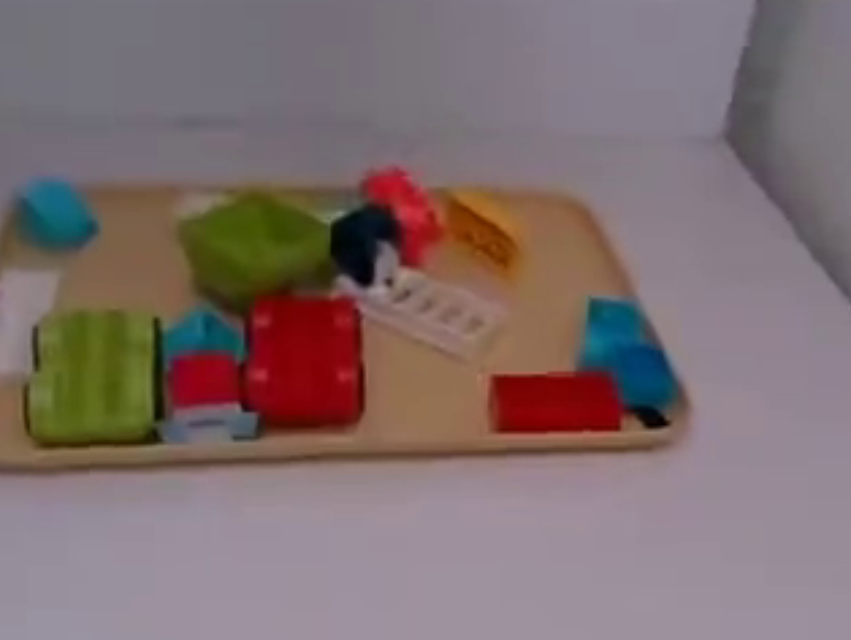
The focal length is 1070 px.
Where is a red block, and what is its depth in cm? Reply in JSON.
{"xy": [573, 400], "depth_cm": 55.0}
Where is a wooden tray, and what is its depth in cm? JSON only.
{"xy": [424, 394], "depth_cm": 56.7}
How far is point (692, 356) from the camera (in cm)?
63.3
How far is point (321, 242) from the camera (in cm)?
60.2
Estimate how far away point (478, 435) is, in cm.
53.5
